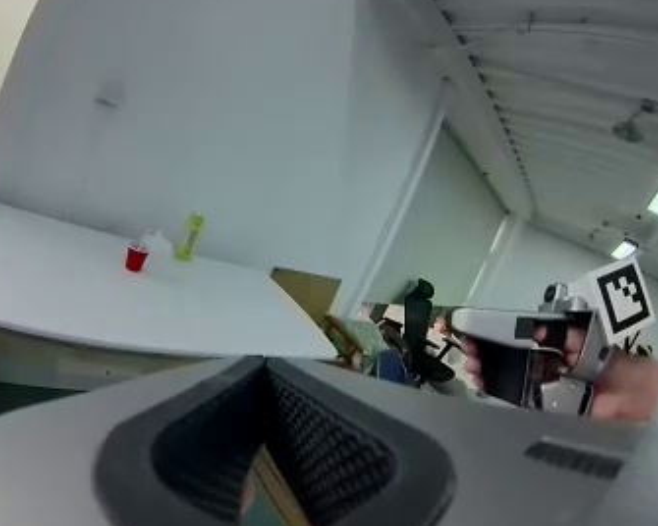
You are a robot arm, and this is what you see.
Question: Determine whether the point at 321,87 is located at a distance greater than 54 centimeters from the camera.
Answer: yes

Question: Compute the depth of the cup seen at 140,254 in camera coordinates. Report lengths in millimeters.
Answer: 748 millimeters

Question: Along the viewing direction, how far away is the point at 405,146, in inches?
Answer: 79.5 inches

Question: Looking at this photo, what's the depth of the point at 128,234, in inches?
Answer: 39.5 inches

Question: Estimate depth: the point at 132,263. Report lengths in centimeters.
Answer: 74.6 centimeters

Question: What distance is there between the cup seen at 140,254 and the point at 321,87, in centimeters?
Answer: 116.2 centimeters

